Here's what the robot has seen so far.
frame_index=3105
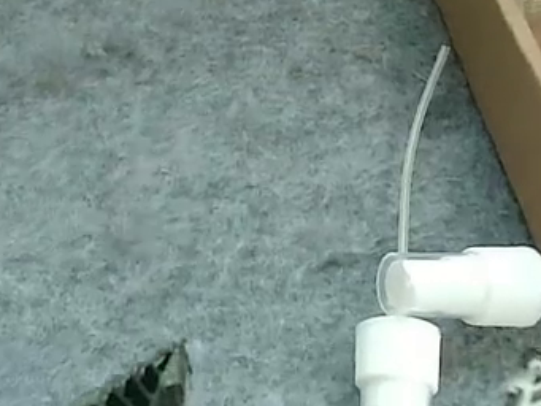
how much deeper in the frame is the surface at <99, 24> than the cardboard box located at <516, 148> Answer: 5.6 centimetres.
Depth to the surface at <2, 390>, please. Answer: 20.3 centimetres.
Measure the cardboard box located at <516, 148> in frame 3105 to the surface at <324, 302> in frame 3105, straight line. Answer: 7.6 centimetres.
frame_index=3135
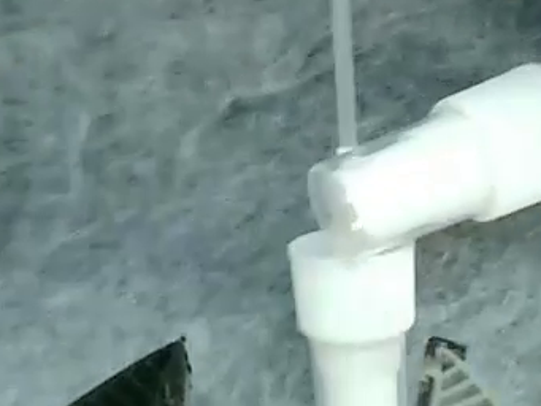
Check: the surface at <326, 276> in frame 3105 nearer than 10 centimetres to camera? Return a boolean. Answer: False
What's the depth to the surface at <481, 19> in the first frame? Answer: 24.3 centimetres.
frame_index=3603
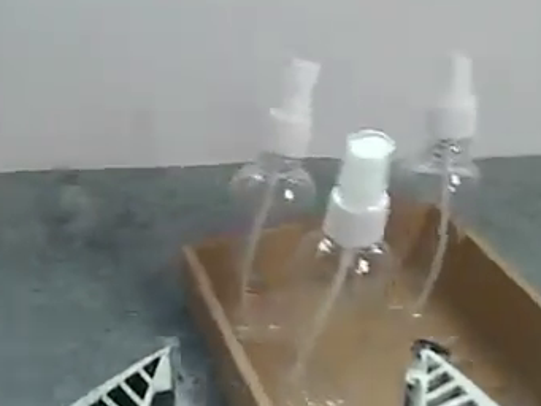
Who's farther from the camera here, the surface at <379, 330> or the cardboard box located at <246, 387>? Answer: The surface at <379, 330>.
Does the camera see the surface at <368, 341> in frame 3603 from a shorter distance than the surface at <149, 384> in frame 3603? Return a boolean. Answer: False
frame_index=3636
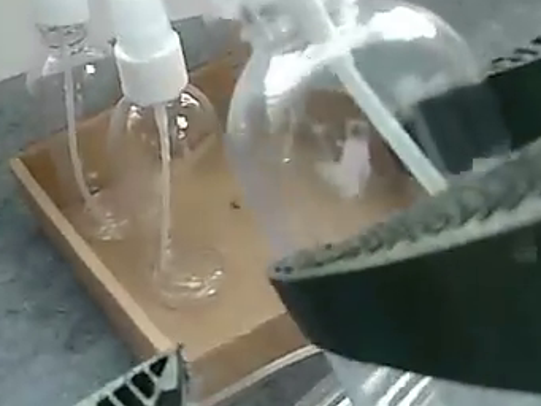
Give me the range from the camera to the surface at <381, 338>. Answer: 10.4 centimetres.
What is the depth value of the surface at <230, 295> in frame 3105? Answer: 21.9 centimetres.
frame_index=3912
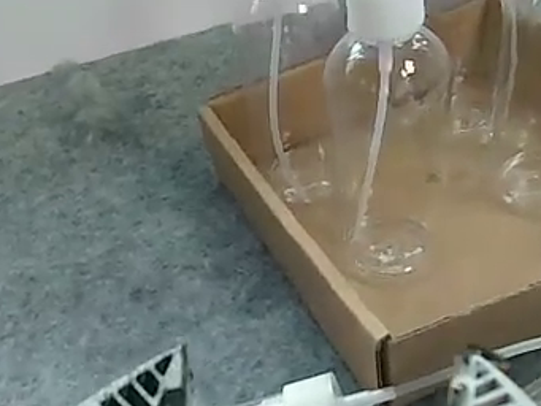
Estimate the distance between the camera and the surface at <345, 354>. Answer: 24.8 centimetres.
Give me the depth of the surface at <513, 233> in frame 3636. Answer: 8.4 centimetres.
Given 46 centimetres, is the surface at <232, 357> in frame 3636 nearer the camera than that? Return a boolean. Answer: True
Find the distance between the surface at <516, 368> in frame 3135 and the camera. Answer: 14.9 centimetres.
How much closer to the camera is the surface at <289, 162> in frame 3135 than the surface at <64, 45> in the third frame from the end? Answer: 30.1 centimetres.
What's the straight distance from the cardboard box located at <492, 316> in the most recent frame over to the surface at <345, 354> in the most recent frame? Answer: 5.1 centimetres.
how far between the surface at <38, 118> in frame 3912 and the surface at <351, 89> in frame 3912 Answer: 23.3 centimetres.
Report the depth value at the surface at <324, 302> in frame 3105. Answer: 21.8 centimetres.
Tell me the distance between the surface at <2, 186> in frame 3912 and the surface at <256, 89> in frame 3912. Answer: 15.4 centimetres.
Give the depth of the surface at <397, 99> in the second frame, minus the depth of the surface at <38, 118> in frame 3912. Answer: -26.6 centimetres.
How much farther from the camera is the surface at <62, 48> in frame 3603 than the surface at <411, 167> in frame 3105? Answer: 19.9 centimetres.
